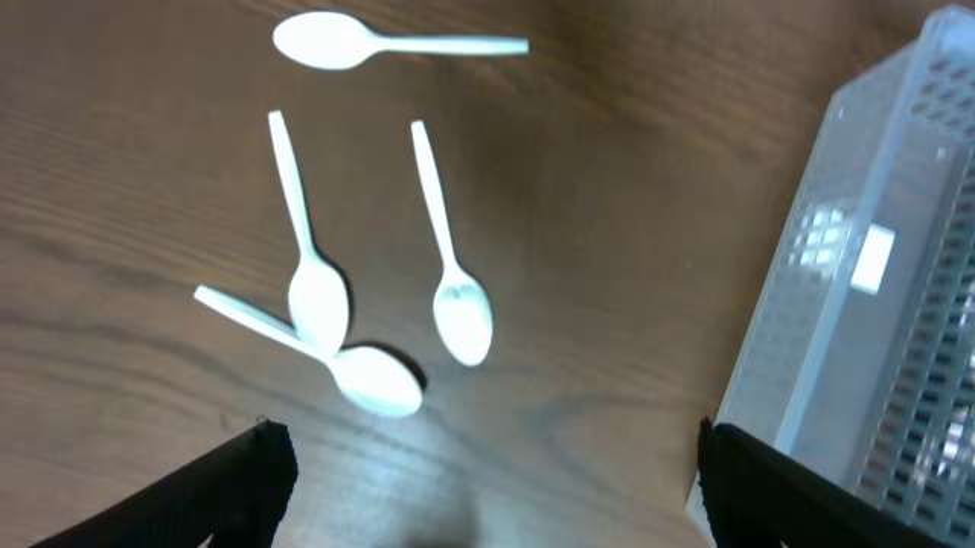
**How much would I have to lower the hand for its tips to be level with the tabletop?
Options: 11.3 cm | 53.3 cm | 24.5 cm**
24.5 cm

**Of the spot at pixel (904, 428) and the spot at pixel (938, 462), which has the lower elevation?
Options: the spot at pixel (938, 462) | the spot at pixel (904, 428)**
the spot at pixel (904, 428)

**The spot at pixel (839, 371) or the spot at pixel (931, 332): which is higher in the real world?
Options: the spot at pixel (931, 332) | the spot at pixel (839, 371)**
the spot at pixel (931, 332)

